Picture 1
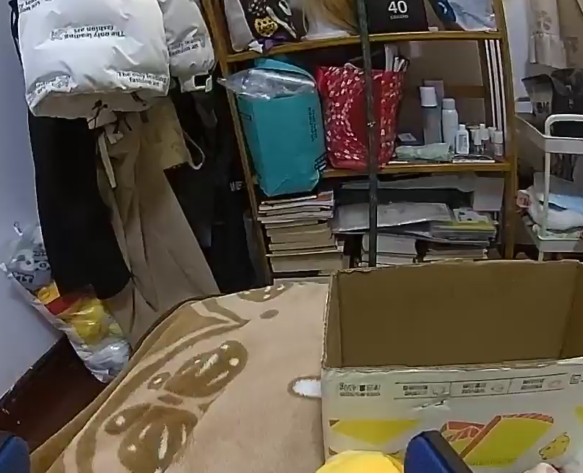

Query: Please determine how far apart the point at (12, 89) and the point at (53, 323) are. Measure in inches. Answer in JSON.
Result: {"answer_in": 27}
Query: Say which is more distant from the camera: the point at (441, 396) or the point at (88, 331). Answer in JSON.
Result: {"answer": "point at (88, 331)"}
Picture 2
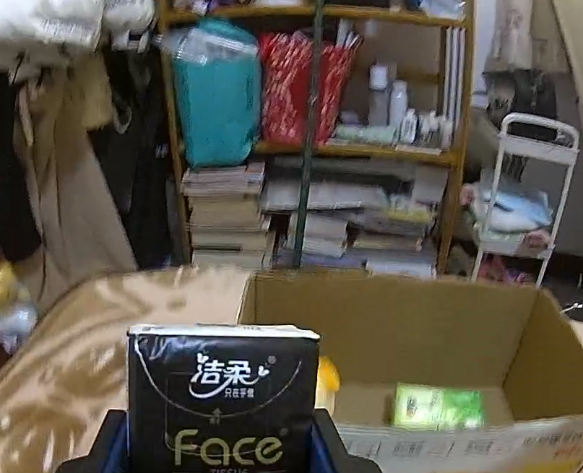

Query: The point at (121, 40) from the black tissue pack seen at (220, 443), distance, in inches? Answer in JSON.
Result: {"answer_in": 36}
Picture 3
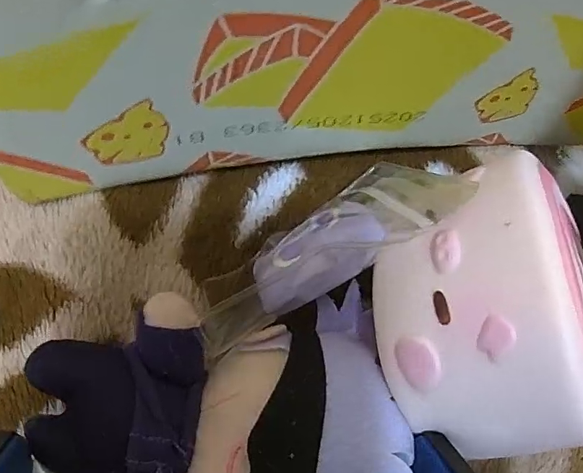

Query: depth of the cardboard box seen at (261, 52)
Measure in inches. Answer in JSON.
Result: {"answer_in": 4}
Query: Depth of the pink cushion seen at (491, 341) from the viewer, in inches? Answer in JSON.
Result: {"answer_in": 3}
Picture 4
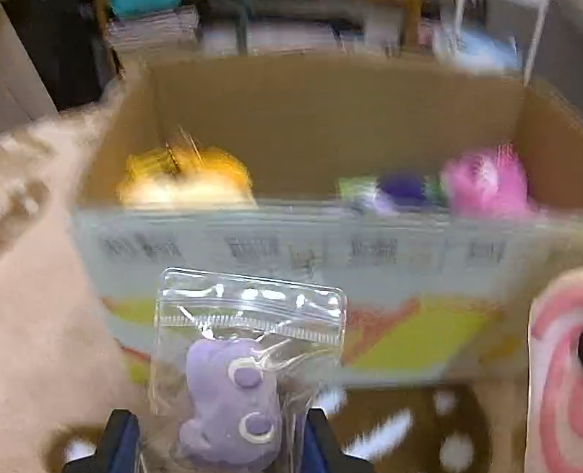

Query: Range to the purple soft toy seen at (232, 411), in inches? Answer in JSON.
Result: {"answer_in": 4}
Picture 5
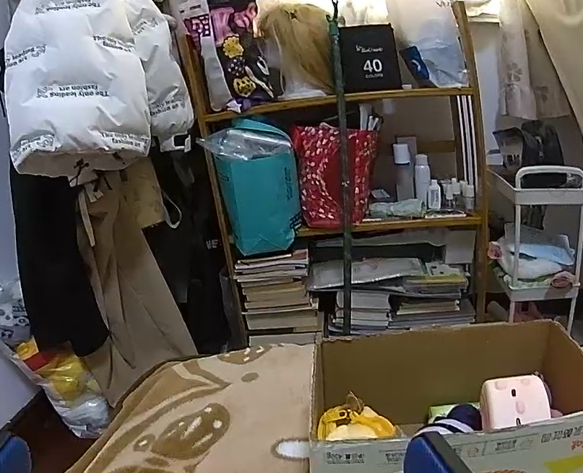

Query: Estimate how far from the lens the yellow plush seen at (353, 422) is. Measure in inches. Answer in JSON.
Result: {"answer_in": 13}
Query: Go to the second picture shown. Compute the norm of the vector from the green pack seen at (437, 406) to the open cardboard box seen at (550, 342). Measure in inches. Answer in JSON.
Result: {"answer_in": 4}
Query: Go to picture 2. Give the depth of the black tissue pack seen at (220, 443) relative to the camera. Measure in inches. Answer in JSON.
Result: {"answer_in": 4}
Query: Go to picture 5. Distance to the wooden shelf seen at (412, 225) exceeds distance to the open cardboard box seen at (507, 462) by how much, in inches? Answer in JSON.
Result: {"answer_in": 33}
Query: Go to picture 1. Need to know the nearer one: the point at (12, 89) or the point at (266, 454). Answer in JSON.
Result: {"answer": "point at (266, 454)"}
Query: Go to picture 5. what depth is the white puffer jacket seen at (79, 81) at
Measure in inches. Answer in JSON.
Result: {"answer_in": 28}
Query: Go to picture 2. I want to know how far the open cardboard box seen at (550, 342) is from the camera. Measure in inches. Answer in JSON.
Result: {"answer_in": 12}
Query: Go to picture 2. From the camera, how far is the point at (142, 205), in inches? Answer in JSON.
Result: {"answer_in": 44}
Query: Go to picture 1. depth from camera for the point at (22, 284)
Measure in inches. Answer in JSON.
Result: {"answer_in": 37}
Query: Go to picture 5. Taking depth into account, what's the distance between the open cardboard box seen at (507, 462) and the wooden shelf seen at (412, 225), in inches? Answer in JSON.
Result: {"answer_in": 34}
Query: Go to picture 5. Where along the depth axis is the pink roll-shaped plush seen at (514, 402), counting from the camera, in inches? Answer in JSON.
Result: {"answer_in": 11}
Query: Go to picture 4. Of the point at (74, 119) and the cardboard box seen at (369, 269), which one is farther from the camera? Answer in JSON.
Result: {"answer": "point at (74, 119)"}
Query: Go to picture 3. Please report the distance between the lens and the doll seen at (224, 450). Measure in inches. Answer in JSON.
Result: {"answer_in": 4}
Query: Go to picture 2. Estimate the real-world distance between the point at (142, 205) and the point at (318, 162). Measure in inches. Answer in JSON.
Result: {"answer_in": 18}
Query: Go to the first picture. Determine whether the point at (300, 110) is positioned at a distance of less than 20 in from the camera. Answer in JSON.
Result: {"answer": false}
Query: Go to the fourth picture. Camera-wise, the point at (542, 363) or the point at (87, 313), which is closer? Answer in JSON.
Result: {"answer": "point at (542, 363)"}
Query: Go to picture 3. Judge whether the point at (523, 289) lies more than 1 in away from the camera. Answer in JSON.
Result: {"answer": true}
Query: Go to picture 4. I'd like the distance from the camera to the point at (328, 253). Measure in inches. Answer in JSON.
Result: {"answer_in": 6}
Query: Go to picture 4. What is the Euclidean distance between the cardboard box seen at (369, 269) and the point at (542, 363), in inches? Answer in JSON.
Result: {"answer_in": 3}
